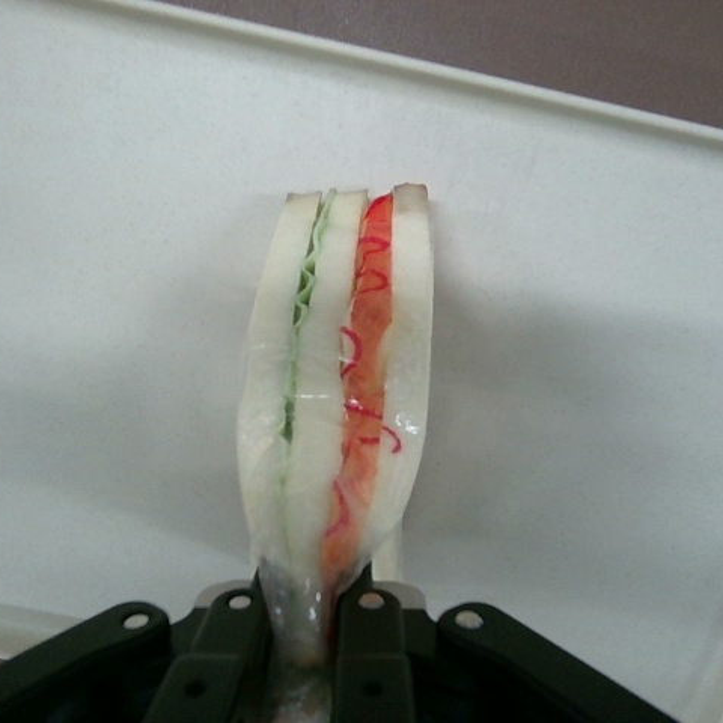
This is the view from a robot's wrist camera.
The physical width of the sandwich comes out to 4.8 cm.
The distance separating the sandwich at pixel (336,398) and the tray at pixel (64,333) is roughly 13.0 cm.
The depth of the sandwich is 14.9 cm.
